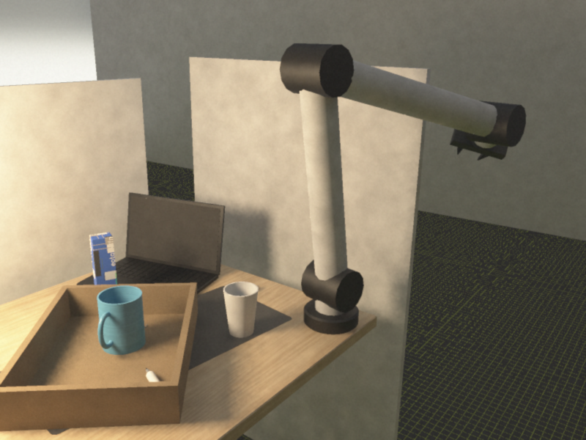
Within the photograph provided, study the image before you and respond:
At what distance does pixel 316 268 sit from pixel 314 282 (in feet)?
0.11

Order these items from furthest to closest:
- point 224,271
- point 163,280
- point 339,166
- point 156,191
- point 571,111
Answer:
1. point 156,191
2. point 571,111
3. point 224,271
4. point 163,280
5. point 339,166

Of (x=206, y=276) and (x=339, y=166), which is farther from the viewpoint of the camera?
(x=206, y=276)

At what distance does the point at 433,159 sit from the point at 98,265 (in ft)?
11.42

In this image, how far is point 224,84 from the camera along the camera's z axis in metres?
1.60

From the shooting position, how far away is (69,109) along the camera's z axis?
4.781 feet

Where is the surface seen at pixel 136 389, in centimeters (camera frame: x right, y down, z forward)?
(-25.5, 27.6, 90.6)

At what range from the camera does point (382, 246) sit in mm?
1419

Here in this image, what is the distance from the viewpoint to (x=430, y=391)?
2.20 meters

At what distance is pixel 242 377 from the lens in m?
1.06

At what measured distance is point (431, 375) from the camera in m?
2.30

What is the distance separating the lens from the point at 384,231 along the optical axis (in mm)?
1404

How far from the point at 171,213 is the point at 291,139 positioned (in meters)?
0.38

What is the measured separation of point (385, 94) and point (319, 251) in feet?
1.15

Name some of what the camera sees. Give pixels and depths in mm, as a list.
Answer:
- mug (121, 320): 1102 mm
- cup (241, 307): 1171 mm

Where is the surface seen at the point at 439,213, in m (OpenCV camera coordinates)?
(1.168, -0.055, 4.424)

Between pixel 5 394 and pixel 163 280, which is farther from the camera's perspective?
pixel 163 280

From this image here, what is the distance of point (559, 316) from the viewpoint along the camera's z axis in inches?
110.92
